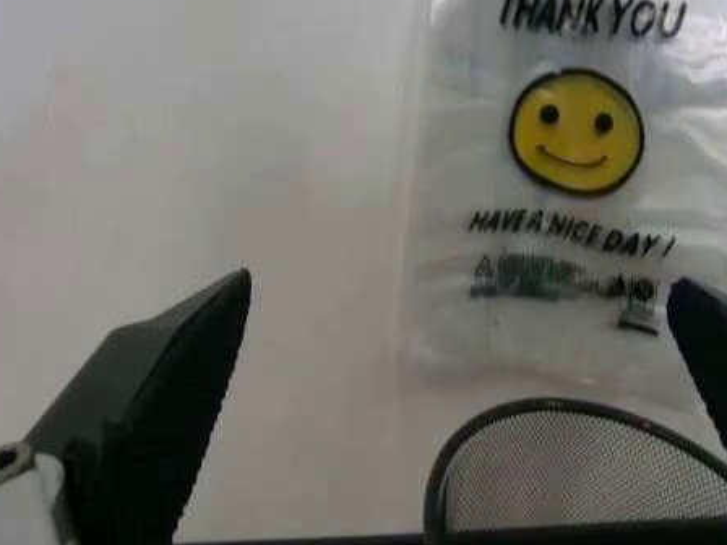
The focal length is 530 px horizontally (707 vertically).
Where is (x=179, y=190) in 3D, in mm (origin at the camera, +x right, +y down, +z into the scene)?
(-166, -55, 499)

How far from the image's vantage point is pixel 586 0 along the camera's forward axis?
0.462 m

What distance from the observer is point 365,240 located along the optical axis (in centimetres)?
52.1

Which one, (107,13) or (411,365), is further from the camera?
(411,365)

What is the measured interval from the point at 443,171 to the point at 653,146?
18.2cm

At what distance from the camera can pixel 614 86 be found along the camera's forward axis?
17.75 inches

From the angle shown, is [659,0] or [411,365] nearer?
[659,0]

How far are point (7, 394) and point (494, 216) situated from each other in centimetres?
48.9

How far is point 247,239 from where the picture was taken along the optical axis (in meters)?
0.513

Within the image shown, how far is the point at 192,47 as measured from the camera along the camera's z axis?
1.540 feet

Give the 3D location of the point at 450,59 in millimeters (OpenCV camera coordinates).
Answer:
(77, -139, 459)

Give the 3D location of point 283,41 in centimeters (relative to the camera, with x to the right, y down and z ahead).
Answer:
(-6.9, -15.1, 47.2)

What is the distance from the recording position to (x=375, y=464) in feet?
1.927

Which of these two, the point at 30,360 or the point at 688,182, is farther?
the point at 30,360

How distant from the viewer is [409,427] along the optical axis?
1.895 ft

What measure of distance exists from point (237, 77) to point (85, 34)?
0.122 meters

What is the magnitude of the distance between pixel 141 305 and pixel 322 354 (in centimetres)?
17.4

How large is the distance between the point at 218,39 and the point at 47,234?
20.4 centimetres

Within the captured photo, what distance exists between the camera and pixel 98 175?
0.492 meters

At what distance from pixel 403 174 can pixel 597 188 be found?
0.600 feet

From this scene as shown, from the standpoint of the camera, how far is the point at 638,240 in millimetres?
453
